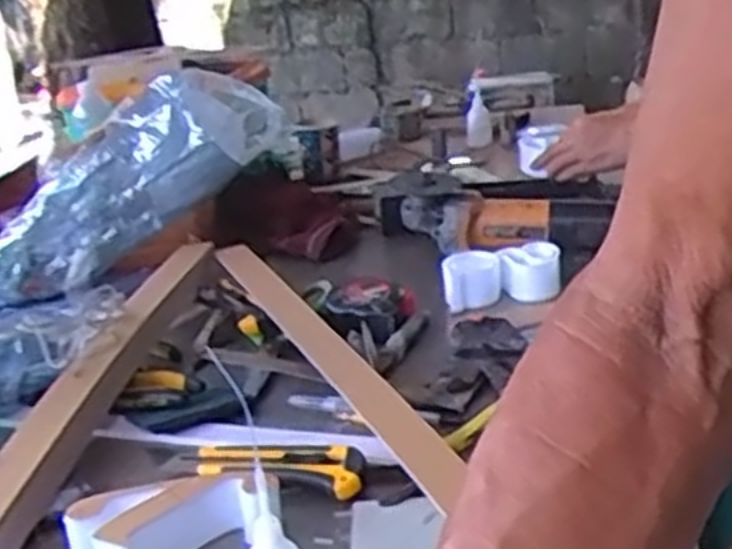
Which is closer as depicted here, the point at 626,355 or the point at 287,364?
the point at 626,355

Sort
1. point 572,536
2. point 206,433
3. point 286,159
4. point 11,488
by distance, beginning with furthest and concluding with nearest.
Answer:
1. point 286,159
2. point 206,433
3. point 11,488
4. point 572,536

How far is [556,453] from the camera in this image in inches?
13.12

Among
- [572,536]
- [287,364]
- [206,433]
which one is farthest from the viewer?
[287,364]

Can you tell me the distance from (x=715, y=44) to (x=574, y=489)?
145 mm

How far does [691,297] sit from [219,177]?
2.941ft

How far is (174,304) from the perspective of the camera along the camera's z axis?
101.8cm

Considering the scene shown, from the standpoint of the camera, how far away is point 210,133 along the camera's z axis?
44.41 inches

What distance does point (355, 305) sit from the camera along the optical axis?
989mm

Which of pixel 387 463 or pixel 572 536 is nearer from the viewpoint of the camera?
pixel 572 536

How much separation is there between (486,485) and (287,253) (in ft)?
3.045

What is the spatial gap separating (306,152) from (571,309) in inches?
46.23

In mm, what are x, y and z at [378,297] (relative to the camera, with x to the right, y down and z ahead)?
(12, 23, 998)

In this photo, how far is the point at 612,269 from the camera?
35.0 cm

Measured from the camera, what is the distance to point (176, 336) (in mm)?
988

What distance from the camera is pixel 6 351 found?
889 millimetres

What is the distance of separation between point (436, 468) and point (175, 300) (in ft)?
1.257

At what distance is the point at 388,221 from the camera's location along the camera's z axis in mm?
1317

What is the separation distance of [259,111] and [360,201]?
0.815 feet

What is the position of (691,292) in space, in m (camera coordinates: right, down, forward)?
(0.109, 0.006, 0.339)

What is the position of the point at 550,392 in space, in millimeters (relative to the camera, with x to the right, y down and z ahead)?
(63, 40, 344)

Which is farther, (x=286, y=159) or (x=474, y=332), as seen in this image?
(x=286, y=159)

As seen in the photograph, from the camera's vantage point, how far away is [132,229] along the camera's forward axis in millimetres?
1162
